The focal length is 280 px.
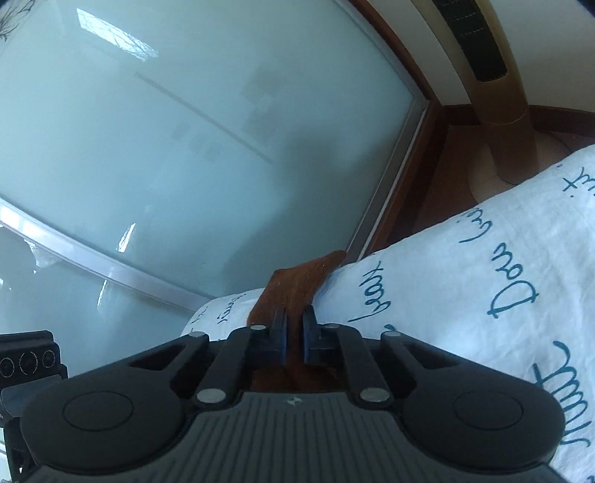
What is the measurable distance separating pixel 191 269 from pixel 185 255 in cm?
2.9

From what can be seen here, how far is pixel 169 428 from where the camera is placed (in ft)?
0.140

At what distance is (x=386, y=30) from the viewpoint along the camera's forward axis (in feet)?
1.726

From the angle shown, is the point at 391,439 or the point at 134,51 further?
the point at 134,51

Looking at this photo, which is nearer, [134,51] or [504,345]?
[504,345]

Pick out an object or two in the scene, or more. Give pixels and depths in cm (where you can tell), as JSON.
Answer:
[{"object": "frosted glass sliding door", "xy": [167, 149]}, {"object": "brown garment", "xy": [301, 279], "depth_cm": 15.1}, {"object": "wooden floor", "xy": [446, 178], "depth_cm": 74.8}]

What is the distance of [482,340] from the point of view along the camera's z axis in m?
0.087

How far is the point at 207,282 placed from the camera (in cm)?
48.6

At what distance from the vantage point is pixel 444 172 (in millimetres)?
759

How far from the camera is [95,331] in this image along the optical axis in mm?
391

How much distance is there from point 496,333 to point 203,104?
47.2 cm

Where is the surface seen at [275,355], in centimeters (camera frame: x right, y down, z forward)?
(-0.6, 3.7, 9.1)

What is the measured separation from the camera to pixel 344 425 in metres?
0.047

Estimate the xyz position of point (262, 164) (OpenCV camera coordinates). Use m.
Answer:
(-0.057, -0.153, 0.485)

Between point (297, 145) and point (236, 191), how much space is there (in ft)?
0.505

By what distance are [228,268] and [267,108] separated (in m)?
0.303

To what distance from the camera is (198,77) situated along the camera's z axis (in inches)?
14.76

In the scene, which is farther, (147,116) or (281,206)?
(281,206)
